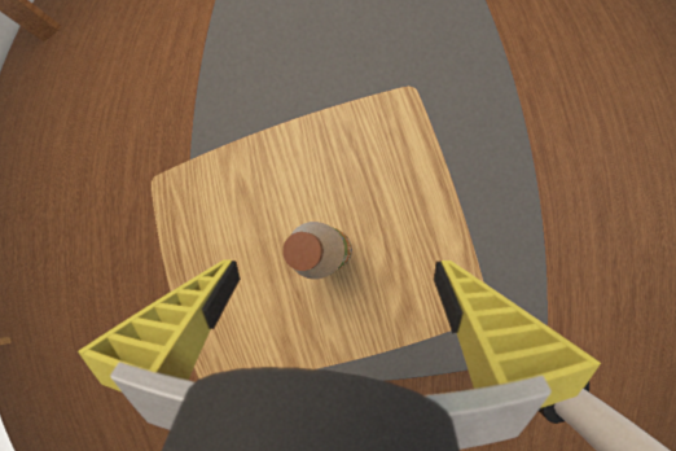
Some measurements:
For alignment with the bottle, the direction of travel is left.
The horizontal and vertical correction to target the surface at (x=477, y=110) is 0.181 m to the right and 0.048 m up.
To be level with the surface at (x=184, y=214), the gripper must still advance 0.267 m.
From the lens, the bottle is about 0.225 m away.
